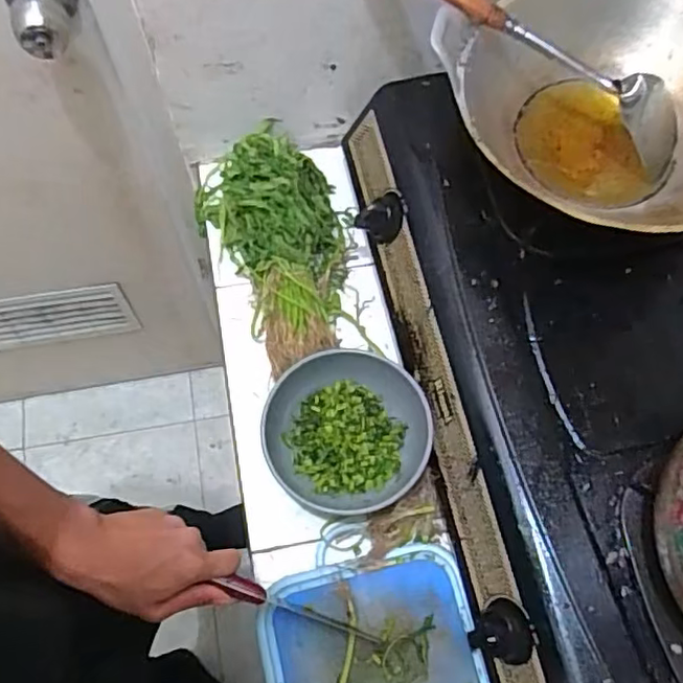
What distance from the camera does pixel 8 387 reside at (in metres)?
1.380

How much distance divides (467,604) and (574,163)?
43.9 centimetres

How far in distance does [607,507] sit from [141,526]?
382mm

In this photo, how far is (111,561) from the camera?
1.544 ft

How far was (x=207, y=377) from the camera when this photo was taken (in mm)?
1489

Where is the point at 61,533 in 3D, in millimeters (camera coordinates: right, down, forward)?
(-201, 139, 451)

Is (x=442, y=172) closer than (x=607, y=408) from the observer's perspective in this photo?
No

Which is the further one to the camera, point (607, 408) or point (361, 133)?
point (361, 133)

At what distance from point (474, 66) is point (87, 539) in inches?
20.98

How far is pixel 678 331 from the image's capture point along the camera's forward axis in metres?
0.585

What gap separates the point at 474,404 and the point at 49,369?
43.06 inches

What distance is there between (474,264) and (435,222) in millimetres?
63

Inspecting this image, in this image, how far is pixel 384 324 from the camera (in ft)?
2.340

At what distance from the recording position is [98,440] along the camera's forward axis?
143.5 cm

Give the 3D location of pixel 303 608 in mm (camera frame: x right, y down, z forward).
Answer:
(-35, 245, 565)

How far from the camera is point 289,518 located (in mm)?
633

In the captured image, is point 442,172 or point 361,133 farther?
point 361,133

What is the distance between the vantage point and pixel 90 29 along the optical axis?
0.699 m

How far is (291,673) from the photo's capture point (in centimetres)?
55.2

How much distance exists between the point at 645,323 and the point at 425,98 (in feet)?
1.065

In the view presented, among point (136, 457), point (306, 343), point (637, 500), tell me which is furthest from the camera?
point (136, 457)

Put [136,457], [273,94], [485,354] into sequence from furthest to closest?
1. [136,457]
2. [273,94]
3. [485,354]

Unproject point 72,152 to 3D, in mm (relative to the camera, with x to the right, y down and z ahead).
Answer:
(-344, -240, 848)
